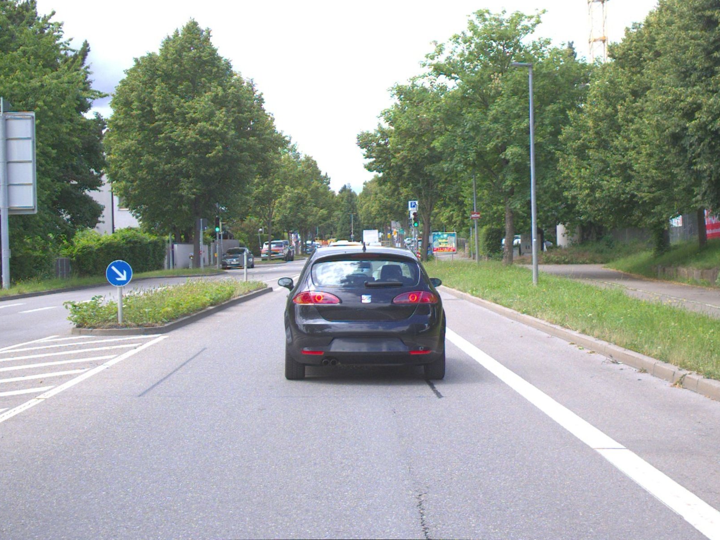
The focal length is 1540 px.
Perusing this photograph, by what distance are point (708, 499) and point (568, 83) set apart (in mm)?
56105

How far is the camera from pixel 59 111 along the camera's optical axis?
186 feet

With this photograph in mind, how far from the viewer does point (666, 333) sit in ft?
66.0

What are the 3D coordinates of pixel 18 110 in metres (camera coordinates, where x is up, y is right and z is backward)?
(5.50, -11.89, -53.61)

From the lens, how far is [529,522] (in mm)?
8230

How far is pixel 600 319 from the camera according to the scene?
23630mm

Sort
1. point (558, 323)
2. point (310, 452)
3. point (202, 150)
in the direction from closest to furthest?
point (310, 452), point (558, 323), point (202, 150)

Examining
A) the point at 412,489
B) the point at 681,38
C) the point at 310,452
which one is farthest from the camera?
the point at 681,38

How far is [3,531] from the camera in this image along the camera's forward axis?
7916mm

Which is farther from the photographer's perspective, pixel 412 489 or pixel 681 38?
pixel 681 38

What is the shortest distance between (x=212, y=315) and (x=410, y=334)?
44.4 feet

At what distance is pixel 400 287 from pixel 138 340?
789 cm

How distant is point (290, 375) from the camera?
1709 cm

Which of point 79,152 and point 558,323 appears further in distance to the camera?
point 79,152

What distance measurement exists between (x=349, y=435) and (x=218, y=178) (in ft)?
222

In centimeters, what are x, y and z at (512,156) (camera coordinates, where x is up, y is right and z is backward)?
(498, 672, -6811)

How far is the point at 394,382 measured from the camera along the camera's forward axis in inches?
634

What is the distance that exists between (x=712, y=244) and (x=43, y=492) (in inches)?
2110

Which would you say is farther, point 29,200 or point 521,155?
point 521,155

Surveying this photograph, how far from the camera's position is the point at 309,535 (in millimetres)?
7872

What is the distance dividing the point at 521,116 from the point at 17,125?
67.0 feet

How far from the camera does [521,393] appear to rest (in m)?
15.1

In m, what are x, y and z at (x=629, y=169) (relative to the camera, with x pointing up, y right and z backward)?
(3.74, 10.13, -58.07)
